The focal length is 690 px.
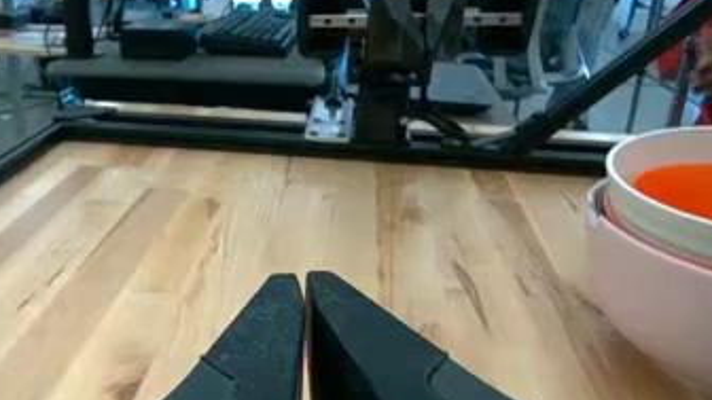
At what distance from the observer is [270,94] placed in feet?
3.49

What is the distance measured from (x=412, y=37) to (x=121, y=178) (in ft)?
1.04

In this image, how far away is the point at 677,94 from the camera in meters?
2.82

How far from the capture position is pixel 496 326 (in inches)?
18.46

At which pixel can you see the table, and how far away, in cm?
(280, 255), 53.6 cm

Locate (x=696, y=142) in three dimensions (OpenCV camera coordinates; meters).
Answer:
(0.210, -0.036, 0.468)

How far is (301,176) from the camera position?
2.313 ft

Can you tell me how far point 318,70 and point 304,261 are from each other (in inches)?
25.25

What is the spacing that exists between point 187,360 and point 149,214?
0.22m

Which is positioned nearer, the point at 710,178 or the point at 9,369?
the point at 9,369

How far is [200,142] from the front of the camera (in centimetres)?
76.4

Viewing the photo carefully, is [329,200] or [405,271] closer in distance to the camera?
[405,271]

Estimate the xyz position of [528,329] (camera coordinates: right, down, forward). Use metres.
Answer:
(0.109, 0.084, 0.470)

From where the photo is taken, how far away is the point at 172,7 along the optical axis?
50.56 inches

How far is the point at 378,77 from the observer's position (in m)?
0.74

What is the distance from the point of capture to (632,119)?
2.88 meters

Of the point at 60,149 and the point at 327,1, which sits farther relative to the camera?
the point at 60,149

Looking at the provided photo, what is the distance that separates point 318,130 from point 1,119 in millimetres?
3433
